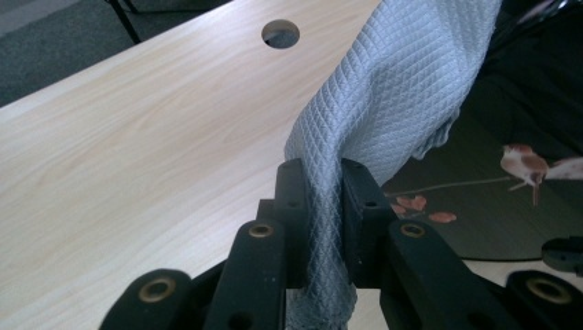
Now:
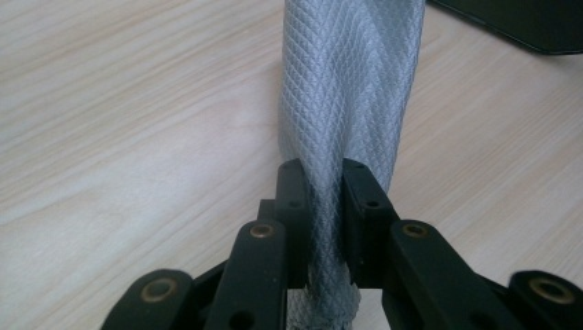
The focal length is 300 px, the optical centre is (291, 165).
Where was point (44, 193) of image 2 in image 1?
out of view
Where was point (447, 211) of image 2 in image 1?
out of view
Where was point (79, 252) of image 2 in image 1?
out of view
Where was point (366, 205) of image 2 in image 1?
on the gripper
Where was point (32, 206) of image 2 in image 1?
out of view
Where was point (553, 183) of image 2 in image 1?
out of view
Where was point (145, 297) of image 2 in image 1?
on the gripper
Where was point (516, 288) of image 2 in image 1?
on the gripper
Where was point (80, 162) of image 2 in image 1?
out of view
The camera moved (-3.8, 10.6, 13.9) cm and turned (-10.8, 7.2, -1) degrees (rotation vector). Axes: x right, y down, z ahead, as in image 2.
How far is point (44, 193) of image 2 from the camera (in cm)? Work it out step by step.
In image 1: out of view, so can't triangulate
Depth by eye ≈ 13.1 cm
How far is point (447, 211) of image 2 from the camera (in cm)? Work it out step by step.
In image 1: out of view, so can't triangulate
Depth by eye ≈ 15.9 cm
